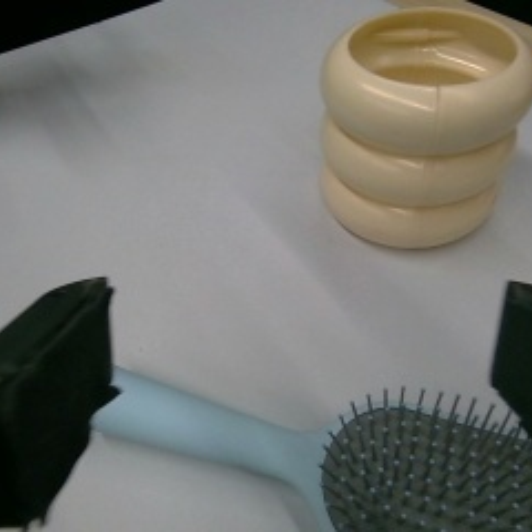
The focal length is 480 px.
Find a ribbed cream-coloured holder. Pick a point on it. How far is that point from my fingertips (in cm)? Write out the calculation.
Where the fingertips would meet: at (292, 294), depth: about 11.2 cm
Ribbed cream-coloured holder: at (435, 94), depth: about 20.6 cm
Ahead = object depth - fingertip depth = 20.6 - 11.2 = 9.4 cm
Right of the fingertips: about 6.9 cm
Down from the fingertips: about -8.0 cm
Total distance = sqrt(ahead^2 + right^2 + down^2) = sqrt(9.4^2 + 6.9^2 + (-8.0)^2) = 14.1 cm
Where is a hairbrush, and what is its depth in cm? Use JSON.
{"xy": [420, 464], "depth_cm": 18.1}
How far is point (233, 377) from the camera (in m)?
0.24
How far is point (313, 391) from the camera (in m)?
0.23
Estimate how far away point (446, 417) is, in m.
0.21
